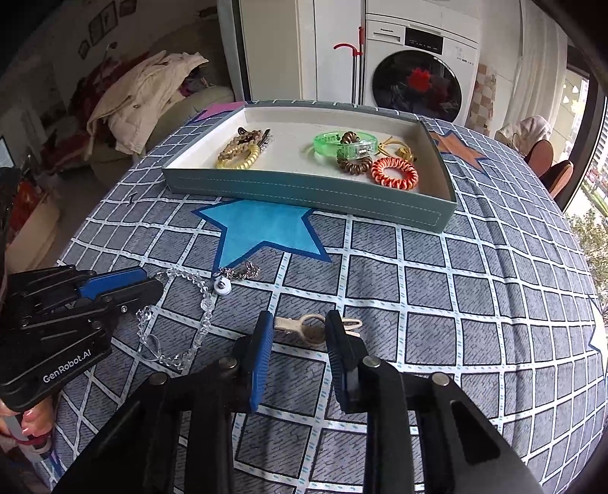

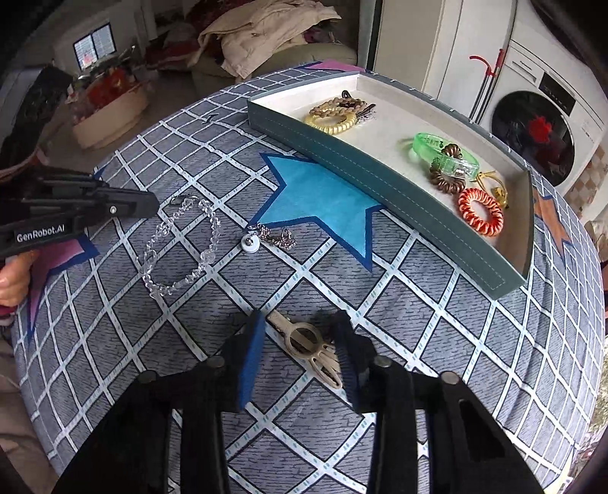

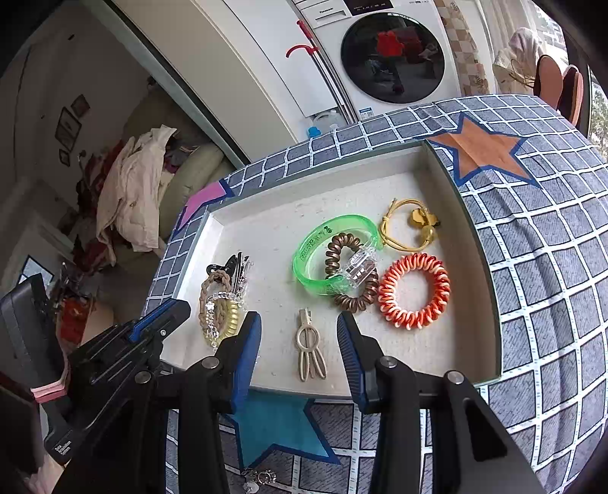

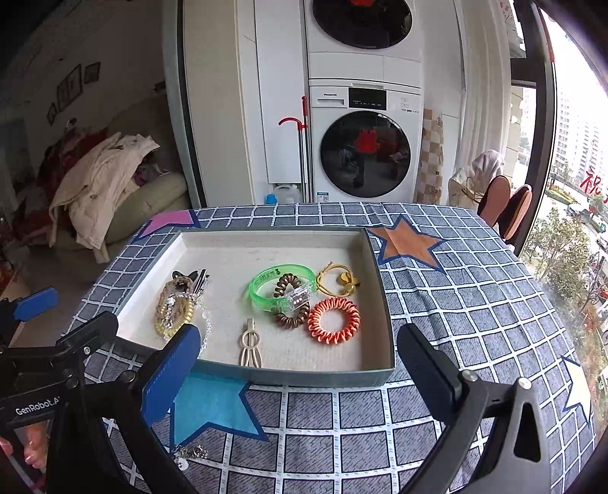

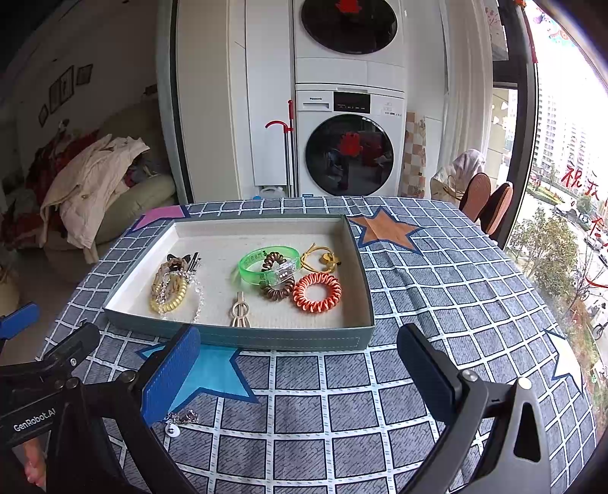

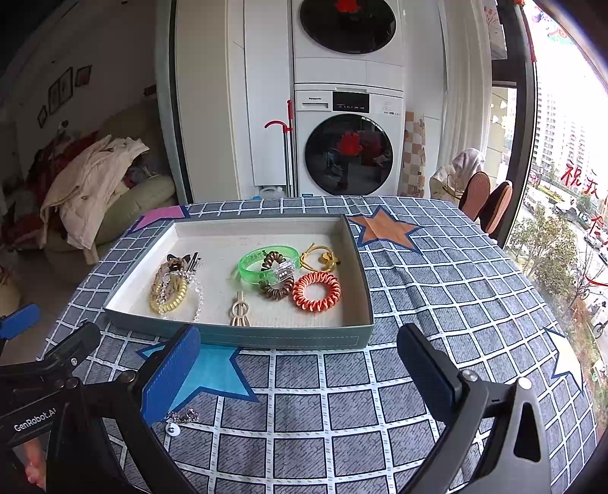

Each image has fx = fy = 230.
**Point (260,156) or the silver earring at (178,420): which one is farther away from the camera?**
point (260,156)

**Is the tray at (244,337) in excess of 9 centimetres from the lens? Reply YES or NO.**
YES.

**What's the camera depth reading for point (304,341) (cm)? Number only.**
20

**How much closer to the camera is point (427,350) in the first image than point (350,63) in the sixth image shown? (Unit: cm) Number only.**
74

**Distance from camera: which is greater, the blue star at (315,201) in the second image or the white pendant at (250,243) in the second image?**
blue star

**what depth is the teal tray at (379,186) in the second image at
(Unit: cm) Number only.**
16

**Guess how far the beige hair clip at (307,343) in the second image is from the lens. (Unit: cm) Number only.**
12

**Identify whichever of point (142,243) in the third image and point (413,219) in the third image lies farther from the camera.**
point (142,243) in the third image

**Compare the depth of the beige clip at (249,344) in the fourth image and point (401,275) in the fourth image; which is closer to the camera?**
beige clip at (249,344) in the fourth image

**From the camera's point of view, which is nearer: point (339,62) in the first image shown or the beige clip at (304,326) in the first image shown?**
beige clip at (304,326) in the first image shown

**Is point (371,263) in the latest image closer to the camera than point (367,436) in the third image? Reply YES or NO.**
NO.

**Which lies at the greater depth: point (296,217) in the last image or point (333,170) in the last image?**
point (333,170) in the last image

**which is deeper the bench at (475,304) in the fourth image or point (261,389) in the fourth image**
bench at (475,304) in the fourth image

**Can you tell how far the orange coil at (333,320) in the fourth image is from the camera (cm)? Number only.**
24

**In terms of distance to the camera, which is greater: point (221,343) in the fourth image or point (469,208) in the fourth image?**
point (469,208) in the fourth image

